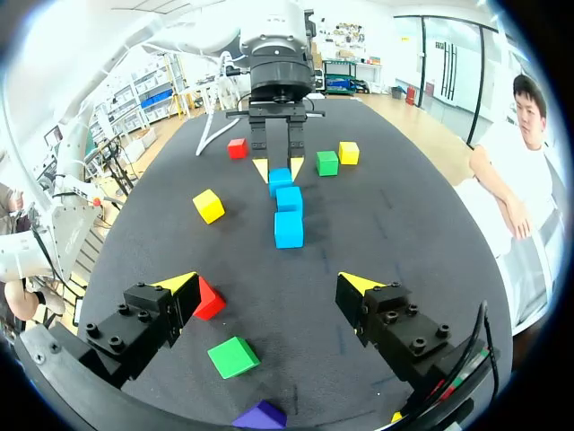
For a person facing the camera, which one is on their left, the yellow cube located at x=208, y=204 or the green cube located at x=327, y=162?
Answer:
the green cube
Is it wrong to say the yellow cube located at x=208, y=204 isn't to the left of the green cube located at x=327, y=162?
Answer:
yes
